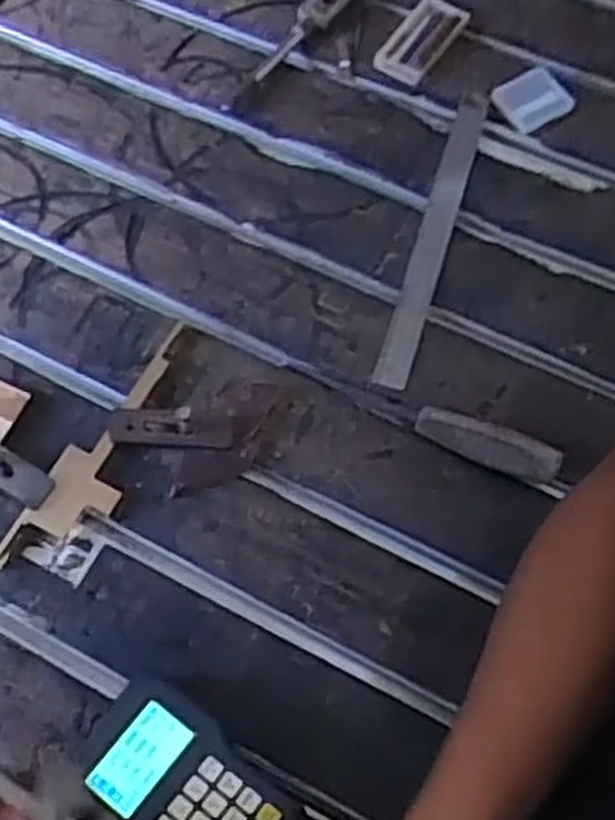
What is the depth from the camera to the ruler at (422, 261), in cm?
79.5
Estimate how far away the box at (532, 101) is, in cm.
83.5
